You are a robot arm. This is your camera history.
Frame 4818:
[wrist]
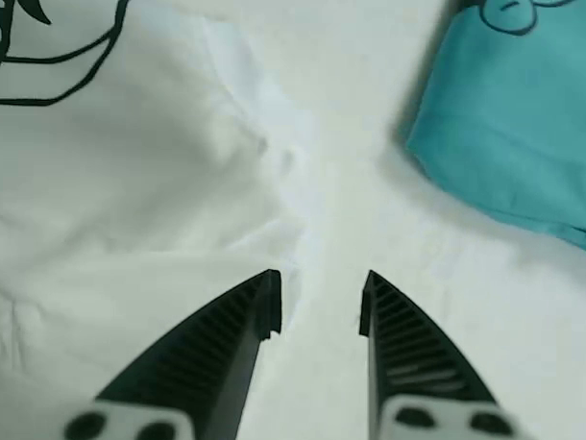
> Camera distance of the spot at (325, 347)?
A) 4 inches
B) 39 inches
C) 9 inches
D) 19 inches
C
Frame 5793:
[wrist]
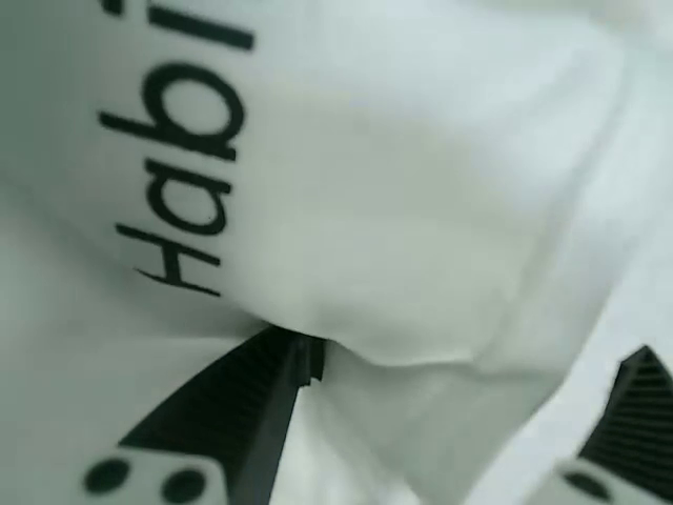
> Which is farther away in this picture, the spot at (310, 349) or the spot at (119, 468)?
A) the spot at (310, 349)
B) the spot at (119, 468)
A
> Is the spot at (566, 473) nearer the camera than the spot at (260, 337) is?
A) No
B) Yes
B
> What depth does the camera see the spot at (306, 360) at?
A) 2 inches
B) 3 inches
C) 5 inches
C
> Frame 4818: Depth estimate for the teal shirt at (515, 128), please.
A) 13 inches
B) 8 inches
B
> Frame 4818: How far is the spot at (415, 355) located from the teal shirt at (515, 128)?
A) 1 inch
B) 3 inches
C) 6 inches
C
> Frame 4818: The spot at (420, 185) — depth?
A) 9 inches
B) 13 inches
A
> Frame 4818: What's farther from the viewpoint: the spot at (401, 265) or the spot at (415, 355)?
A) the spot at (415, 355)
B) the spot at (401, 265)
B
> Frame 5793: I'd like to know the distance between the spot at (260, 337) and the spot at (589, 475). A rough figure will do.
3 inches
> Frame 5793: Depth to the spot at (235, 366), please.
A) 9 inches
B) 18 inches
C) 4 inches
C
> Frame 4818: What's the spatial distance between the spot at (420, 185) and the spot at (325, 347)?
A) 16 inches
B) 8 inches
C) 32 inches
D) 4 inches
D
